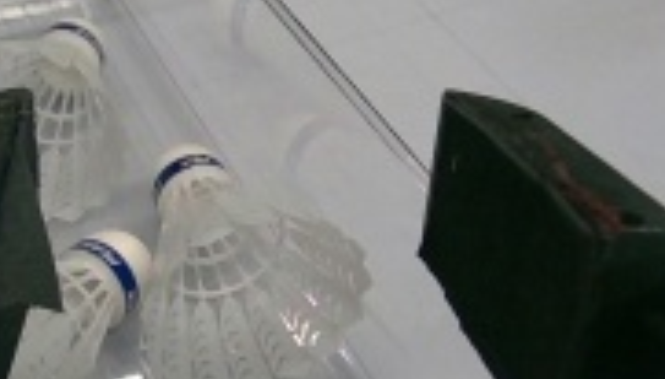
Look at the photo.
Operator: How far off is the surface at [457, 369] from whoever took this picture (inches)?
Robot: Approximately 10.0 in
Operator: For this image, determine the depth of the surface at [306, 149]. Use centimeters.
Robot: Approximately 30.0 cm
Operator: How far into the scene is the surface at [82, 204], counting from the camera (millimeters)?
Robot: Approximately 255 mm
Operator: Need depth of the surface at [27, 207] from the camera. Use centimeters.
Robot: Approximately 9.9 cm
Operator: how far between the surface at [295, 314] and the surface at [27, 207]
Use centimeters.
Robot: Approximately 14.1 cm
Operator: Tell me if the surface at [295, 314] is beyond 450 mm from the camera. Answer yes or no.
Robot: No
